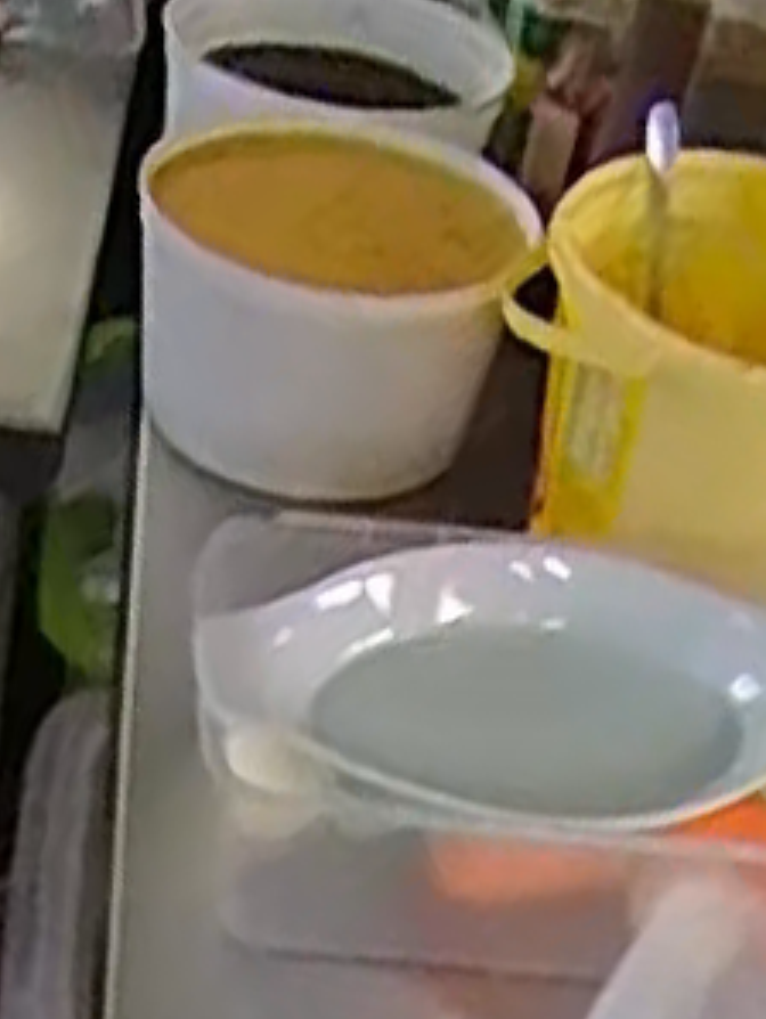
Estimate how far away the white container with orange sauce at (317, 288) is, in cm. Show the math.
Edge pixels: (141, 245), (538, 245)
True size: about 17.8 cm
Size in pixels = 538 - 141 = 397 px
Focal length: about 2230 px
Depth = focal length * true size / size in pixels = 2230 * 17.8 / 397 = 100.0 cm
